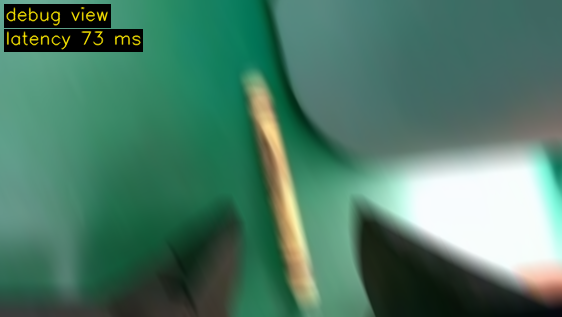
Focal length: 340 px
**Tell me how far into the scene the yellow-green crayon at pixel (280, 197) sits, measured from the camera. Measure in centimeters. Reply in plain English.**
It's about 11.8 centimeters away.

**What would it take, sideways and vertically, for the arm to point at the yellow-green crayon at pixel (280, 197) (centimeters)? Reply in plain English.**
Shift it 0.8 centimeters left and 0.5 centimeters up.

